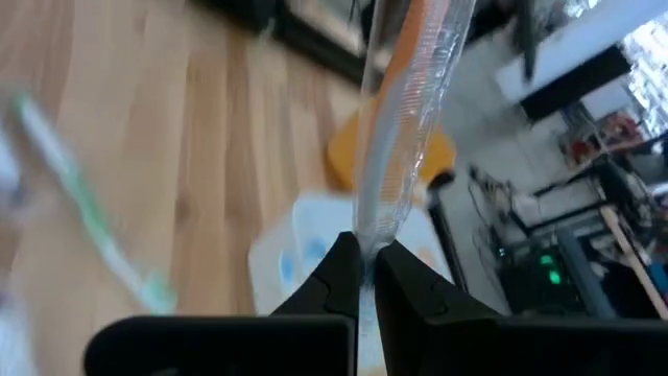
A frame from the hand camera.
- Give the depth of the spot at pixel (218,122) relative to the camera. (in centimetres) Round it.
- Approx. 35 cm
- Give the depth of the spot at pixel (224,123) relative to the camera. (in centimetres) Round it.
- Approx. 35 cm
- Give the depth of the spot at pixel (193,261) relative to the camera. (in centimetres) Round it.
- Approx. 27 cm
